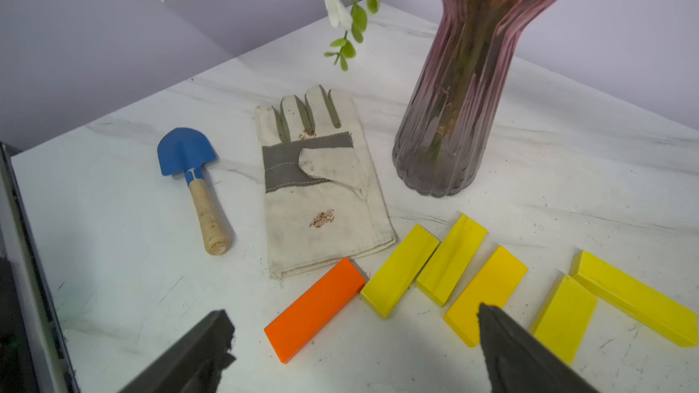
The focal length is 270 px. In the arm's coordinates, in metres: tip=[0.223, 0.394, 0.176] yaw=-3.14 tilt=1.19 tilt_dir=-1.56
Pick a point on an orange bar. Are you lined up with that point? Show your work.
Orange bar: at (314, 309)
Where the gripper would land if lowered vertically: (354, 381)
Offset right in the image ≈ -0.036 m
Offset up in the image ≈ 0.046 m
Image right, in the arm's axes = (cos(yaw), sin(yaw)) = (cos(-3.14), sin(-3.14)) = (-1.000, -0.002)
Image up, in the arm's axes = (-sin(yaw), cos(yaw)) = (0.002, -1.000)
Move = offset right × image right + offset up × image up = -0.036 × (-1.000, -0.002) + 0.046 × (0.002, -1.000) = (0.036, -0.046) m
Target = tip + move = (0.223, 0.394) + (0.036, -0.046) = (0.259, 0.348) m
Length of the move = √(0.036² + (-0.046)²) = 0.058 m
Lined up (within 0.02 m)? 0.058 ≥ 0.02, so no
